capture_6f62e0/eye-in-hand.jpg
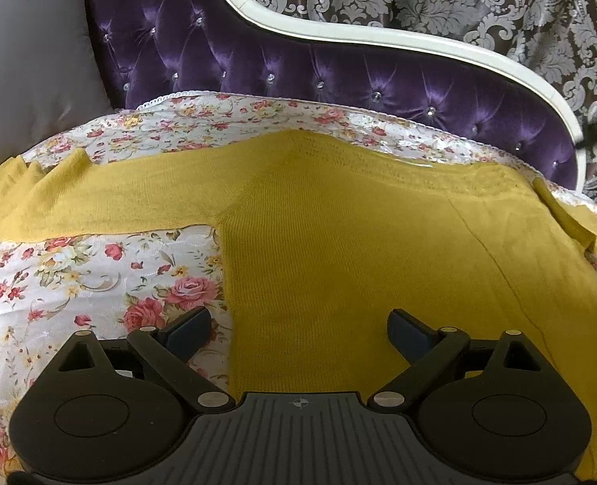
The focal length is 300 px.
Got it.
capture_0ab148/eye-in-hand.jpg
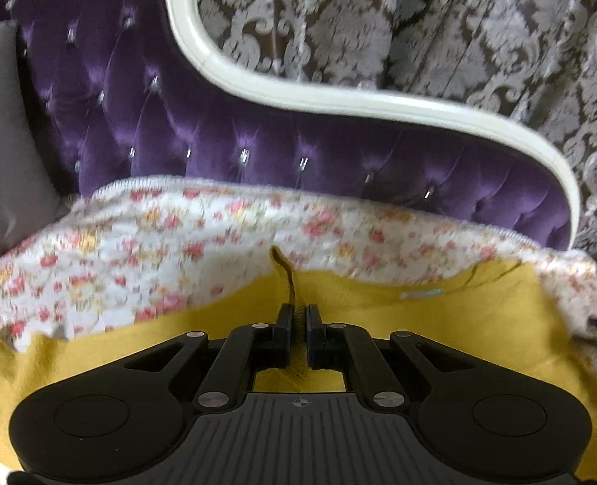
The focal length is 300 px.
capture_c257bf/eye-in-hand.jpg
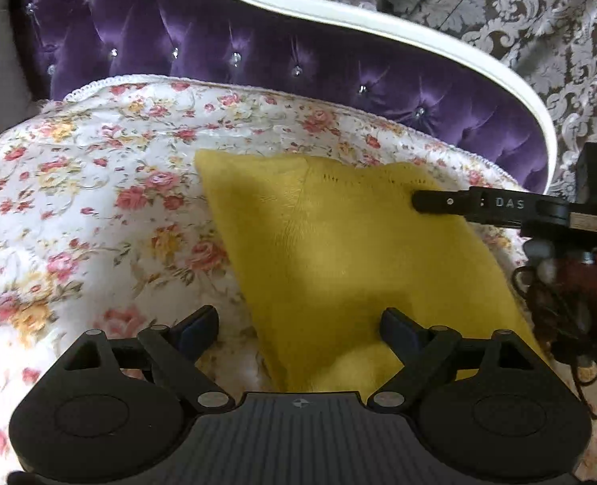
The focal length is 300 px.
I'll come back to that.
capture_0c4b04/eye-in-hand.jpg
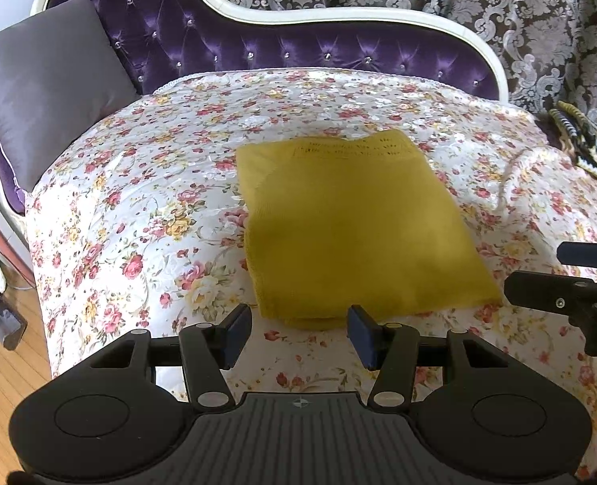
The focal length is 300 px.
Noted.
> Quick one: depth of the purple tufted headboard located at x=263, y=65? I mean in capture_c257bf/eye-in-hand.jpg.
37.8 cm
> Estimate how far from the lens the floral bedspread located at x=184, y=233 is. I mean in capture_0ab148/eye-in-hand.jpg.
34.6 cm
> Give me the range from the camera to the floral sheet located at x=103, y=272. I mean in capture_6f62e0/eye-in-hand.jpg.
14.9 cm
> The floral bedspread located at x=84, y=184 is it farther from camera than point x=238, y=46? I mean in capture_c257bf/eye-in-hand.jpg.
no
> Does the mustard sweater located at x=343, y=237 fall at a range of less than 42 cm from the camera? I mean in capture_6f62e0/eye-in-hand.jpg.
yes
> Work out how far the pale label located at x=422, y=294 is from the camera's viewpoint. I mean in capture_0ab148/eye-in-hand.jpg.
30.5 cm
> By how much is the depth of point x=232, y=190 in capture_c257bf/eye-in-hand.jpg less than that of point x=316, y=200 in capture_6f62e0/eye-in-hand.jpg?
4.0 cm
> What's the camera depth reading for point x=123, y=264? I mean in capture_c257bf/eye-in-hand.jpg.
15.5 cm
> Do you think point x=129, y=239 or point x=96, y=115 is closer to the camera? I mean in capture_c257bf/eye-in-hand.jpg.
point x=129, y=239
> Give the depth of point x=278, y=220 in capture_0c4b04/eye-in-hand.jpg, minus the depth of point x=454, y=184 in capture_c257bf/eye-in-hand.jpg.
-12.7 cm
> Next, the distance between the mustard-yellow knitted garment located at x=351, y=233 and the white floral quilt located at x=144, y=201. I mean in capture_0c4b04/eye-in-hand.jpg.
22.8 cm
